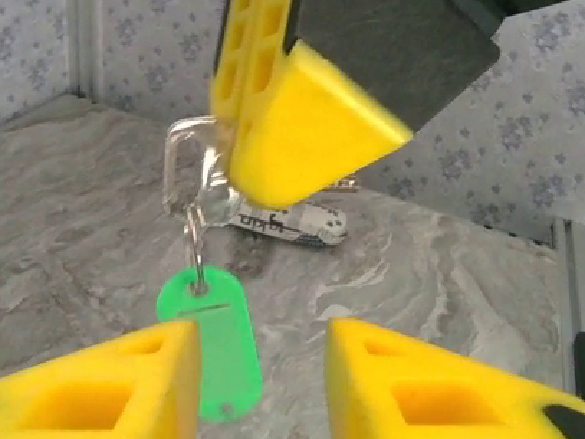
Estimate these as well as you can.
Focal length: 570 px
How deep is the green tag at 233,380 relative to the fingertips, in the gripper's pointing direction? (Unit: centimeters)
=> 2.4
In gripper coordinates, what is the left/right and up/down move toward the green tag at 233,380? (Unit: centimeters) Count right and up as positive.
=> [-0.6, -3.5]
